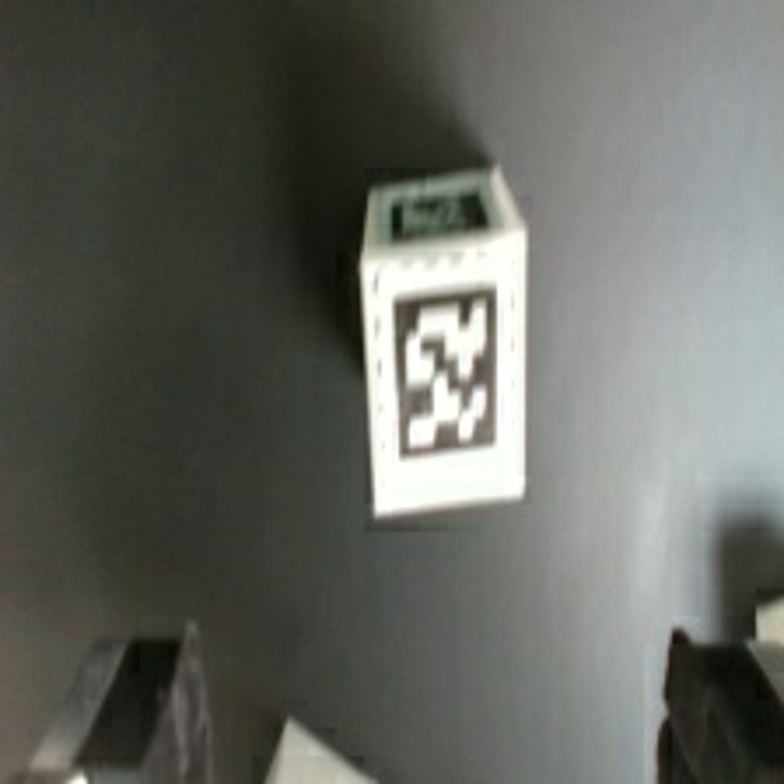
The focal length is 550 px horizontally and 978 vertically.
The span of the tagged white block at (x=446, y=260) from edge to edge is 0.030 m.
